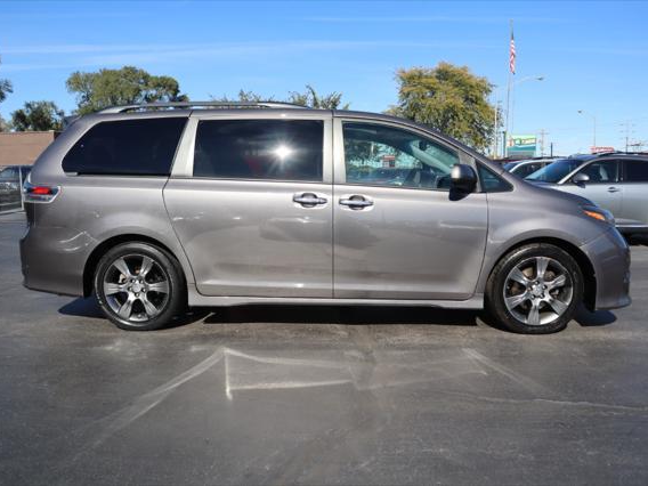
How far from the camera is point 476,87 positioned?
48708 mm

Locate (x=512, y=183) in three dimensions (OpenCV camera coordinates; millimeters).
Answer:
(1614, -512, 4874)

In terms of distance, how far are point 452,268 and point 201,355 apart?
7.06 feet

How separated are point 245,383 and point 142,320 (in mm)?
1564

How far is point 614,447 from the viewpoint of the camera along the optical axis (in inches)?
120

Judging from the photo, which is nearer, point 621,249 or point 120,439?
point 120,439

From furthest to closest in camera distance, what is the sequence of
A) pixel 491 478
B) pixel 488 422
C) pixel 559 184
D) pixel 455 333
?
1. pixel 559 184
2. pixel 455 333
3. pixel 488 422
4. pixel 491 478

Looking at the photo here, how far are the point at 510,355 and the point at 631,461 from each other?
60.9 inches

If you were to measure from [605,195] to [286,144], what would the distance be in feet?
24.8

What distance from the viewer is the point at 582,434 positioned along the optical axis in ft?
10.5

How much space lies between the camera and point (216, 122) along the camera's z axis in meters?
4.98

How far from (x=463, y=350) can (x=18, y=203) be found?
18.6m

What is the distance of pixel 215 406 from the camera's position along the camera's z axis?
3.52 meters

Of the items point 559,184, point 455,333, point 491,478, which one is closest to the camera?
point 491,478

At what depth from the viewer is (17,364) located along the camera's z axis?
426 cm

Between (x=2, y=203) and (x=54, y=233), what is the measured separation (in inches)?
606

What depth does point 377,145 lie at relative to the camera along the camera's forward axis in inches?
196

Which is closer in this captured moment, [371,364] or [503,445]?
[503,445]

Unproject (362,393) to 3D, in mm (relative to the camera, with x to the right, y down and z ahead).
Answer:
(249, 978, 3714)

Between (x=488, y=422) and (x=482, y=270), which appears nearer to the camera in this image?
(x=488, y=422)

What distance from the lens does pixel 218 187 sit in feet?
15.7

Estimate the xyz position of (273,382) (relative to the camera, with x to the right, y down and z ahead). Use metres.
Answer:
(-0.35, 0.95, 3.88)

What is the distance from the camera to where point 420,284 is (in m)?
4.78
